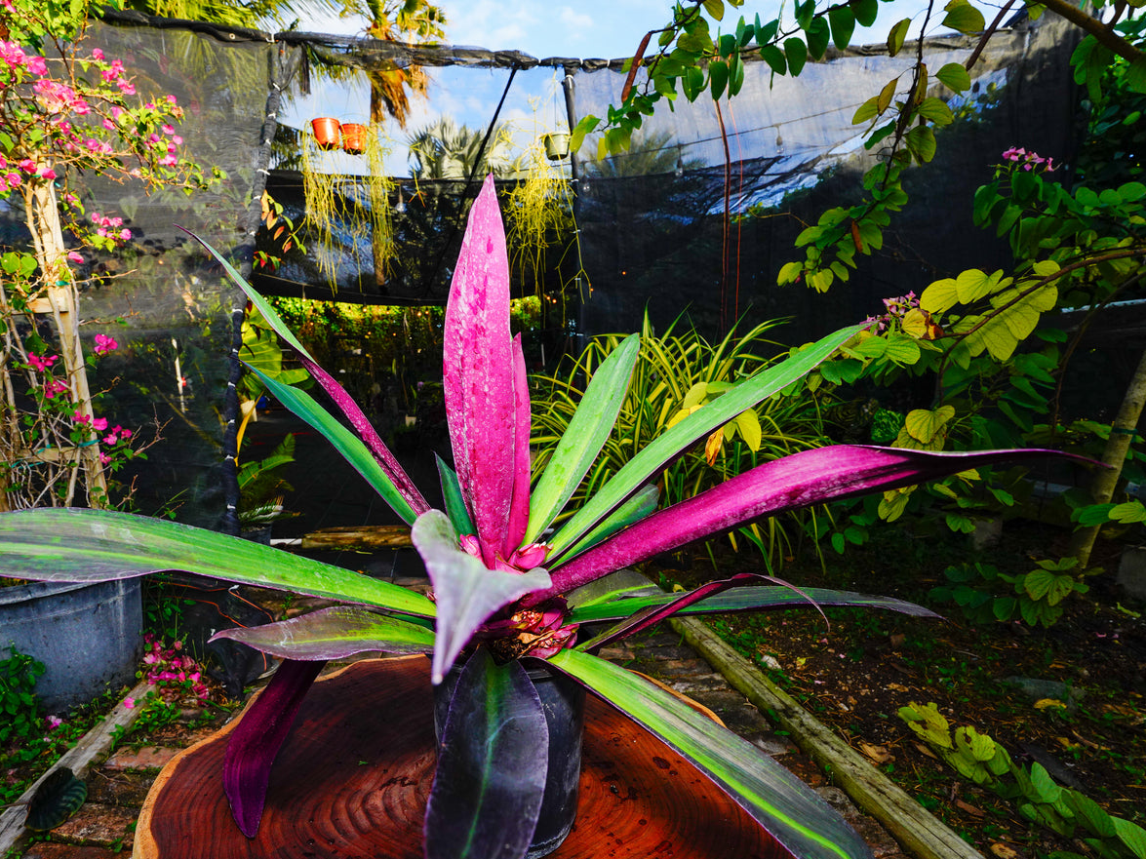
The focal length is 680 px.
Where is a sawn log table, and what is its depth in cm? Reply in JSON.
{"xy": [376, 838], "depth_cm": 56.0}
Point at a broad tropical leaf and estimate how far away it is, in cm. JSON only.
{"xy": [118, 552], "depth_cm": 39.5}
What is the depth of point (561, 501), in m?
0.58
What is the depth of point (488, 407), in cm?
48.8
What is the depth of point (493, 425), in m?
0.49
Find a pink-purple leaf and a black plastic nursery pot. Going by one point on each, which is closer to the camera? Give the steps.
Pink-purple leaf: at (770, 499), depth ~ 42.6 cm
Black plastic nursery pot: at (557, 750), depth ~ 50.0 cm
Compare the depths: 42.6 < 50.0
Answer: pink-purple leaf
